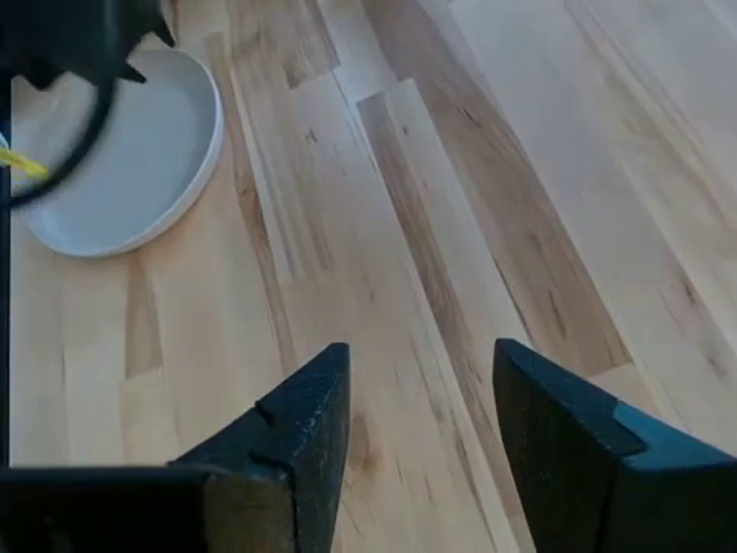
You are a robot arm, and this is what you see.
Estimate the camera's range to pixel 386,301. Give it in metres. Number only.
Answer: 0.303
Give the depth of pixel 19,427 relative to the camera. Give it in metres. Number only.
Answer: 0.359
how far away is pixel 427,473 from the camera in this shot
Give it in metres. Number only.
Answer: 0.265
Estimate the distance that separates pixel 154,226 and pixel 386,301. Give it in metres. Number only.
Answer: 0.181
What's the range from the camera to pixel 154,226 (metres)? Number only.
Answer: 0.359
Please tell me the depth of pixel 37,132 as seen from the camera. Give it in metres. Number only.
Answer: 0.463
